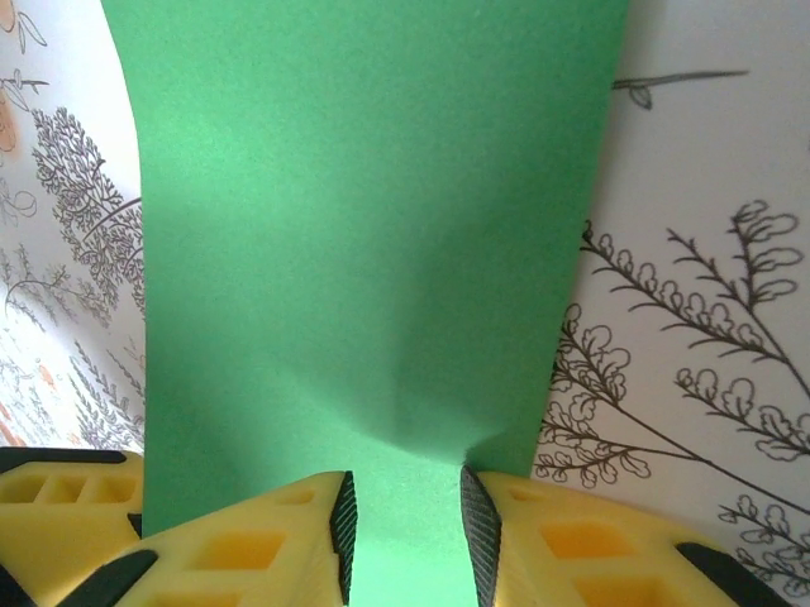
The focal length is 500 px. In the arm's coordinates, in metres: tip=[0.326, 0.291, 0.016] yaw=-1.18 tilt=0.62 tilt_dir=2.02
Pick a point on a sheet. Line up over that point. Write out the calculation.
Sheet: at (367, 228)
Going straight down, the gripper lands at: (425, 479)
Error right in the image ≈ -0.010 m
Error up in the image ≈ 0.049 m
Image right, in the arm's axes = (cos(yaw), sin(yaw)) = (cos(-1.18), sin(-1.18)) = (0.381, -0.925)
Image up, in the arm's axes = (-sin(yaw), cos(yaw)) = (0.925, 0.381)
Move = error right · image right + error up · image up = -0.010 · (0.381, -0.925) + 0.049 · (0.925, 0.381) = (0.042, 0.028) m
New position = tip + move = (0.326, 0.291) + (0.042, 0.028) = (0.368, 0.319) m
Length of the move = √(0.042² + 0.028²) = 0.050 m
Lined up before moving (within 0.02 m)? 0.050 ≥ 0.02, so no
